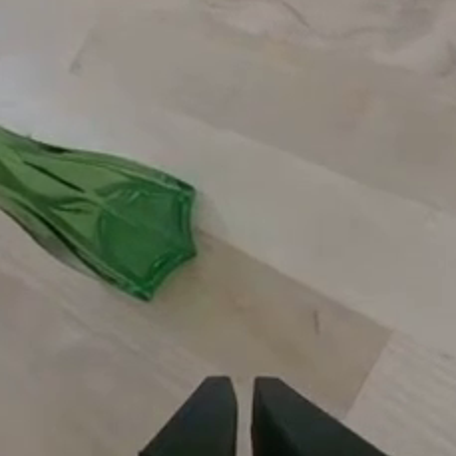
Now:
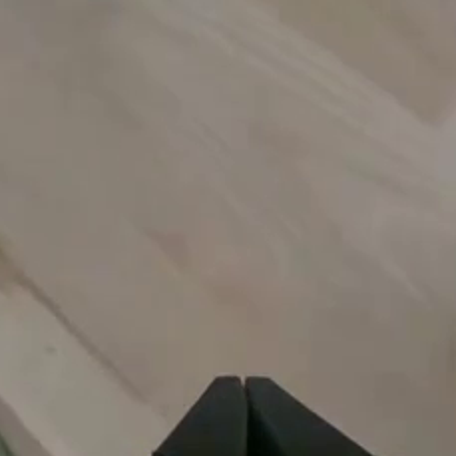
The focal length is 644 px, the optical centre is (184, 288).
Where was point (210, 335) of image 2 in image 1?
out of view
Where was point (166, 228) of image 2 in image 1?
out of view
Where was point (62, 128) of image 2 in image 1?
out of view
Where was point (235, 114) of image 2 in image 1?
hidden
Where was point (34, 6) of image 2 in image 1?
[34, 357]
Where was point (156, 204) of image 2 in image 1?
out of view
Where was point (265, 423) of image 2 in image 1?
on the gripper
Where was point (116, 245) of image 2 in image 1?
out of view
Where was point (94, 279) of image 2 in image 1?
out of view
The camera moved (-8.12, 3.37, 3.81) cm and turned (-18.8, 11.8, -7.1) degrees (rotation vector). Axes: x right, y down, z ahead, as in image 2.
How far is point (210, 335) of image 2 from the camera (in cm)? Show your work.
Match in image 1: out of view, so can't triangulate
Estimated depth ≈ 23.9 cm
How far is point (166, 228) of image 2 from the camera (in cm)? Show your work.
Match in image 1: out of view, so can't triangulate
Estimated depth ≈ 24.6 cm
